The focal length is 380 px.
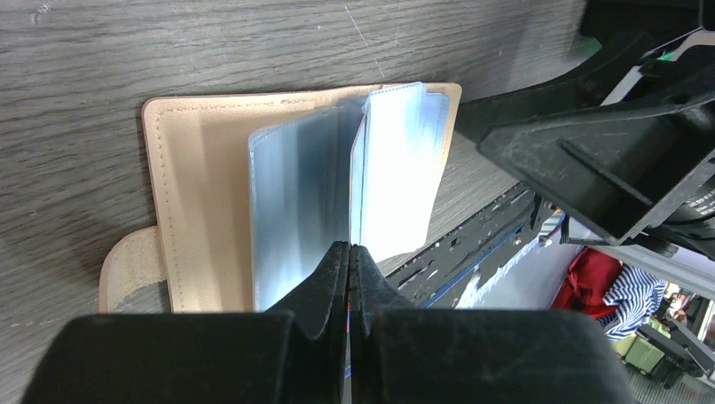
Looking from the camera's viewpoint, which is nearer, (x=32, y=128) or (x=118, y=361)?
(x=118, y=361)

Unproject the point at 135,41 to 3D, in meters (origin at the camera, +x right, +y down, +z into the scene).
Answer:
(-0.060, -0.043, 0.101)

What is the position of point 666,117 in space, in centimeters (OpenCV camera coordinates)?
(13.2, -3.6, 16.3)

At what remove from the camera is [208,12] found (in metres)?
0.111

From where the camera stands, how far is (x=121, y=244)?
0.390 ft

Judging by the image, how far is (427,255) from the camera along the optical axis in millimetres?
283

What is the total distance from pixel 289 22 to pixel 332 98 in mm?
34

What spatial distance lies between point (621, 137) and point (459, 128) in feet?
0.266

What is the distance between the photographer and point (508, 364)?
31 mm

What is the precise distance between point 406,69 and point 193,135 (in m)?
0.107

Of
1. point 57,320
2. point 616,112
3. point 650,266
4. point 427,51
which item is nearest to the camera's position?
point 57,320

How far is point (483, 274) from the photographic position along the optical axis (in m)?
0.384

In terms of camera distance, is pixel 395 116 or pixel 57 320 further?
pixel 395 116

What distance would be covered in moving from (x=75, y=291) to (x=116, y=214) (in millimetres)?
27

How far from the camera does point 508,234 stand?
395 millimetres

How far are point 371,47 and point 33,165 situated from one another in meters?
0.124

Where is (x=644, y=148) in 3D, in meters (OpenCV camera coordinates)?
(0.128, -0.024, 0.170)

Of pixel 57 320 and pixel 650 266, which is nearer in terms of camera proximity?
pixel 57 320

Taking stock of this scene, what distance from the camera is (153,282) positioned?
13.0 centimetres

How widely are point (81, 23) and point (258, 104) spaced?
5.3 cm

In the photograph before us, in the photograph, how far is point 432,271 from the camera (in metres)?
0.301

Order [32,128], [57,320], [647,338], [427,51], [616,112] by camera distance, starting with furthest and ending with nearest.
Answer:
[647,338] → [427,51] → [616,112] → [57,320] → [32,128]

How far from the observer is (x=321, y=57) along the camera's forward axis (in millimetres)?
146
